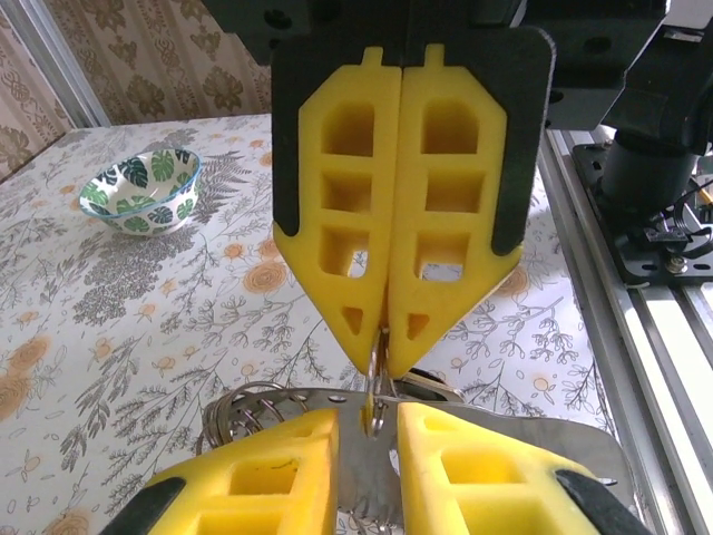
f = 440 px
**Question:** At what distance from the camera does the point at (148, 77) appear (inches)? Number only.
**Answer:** 27.5

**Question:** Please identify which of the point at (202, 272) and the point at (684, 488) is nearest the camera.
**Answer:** point at (684, 488)

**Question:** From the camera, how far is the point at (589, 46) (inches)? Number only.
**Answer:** 4.0

